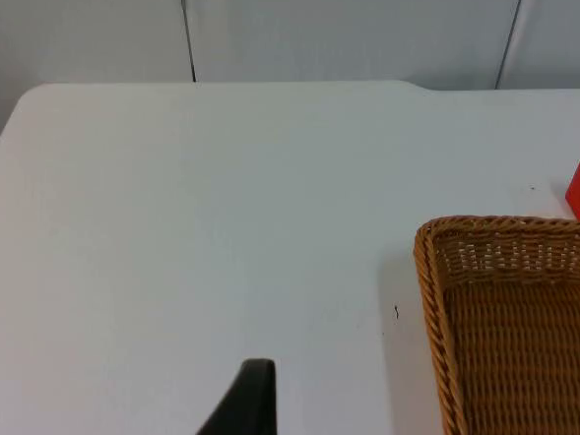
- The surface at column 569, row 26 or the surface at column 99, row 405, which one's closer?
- Closer: the surface at column 99, row 405
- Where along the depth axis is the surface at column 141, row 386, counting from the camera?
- 46.5 cm.
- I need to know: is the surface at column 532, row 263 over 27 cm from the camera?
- Yes
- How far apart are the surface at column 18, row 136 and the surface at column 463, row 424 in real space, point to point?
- About 57.0 cm, straight-line.
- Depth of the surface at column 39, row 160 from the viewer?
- Close to 66.4 cm.
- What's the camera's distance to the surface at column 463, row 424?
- Roughly 37.8 cm from the viewpoint.
